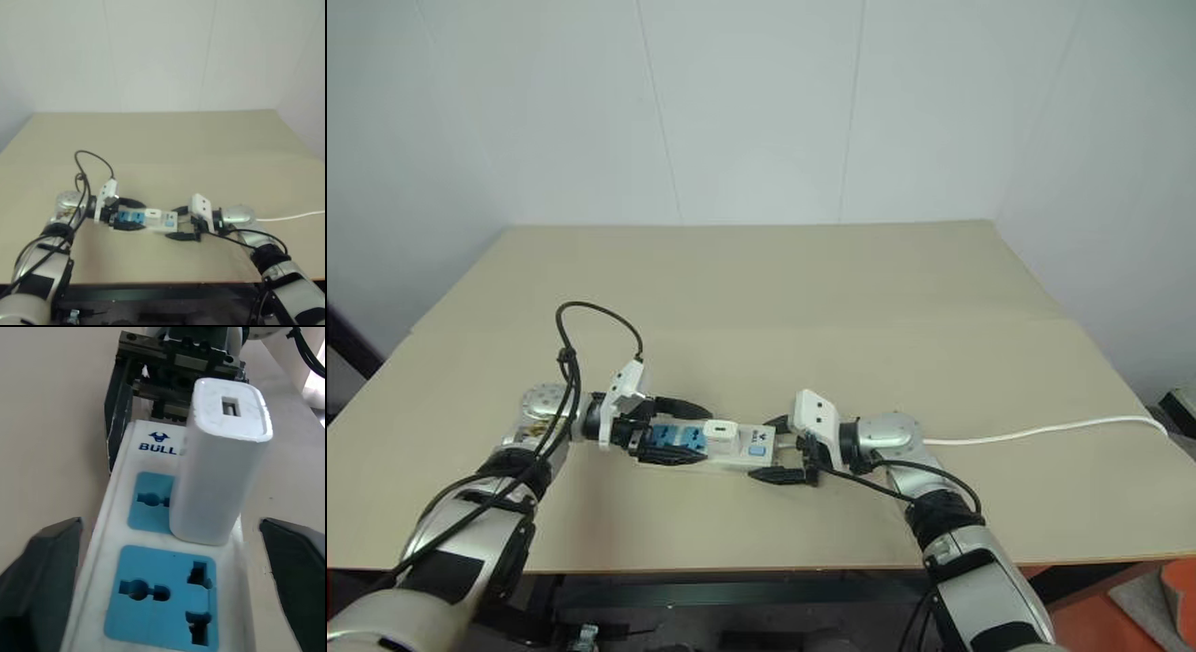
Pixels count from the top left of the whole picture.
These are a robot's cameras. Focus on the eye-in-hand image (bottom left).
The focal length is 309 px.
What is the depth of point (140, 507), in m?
0.113
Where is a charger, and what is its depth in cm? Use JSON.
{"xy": [219, 465], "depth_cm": 8.5}
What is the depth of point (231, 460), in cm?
8.4
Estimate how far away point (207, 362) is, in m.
0.170
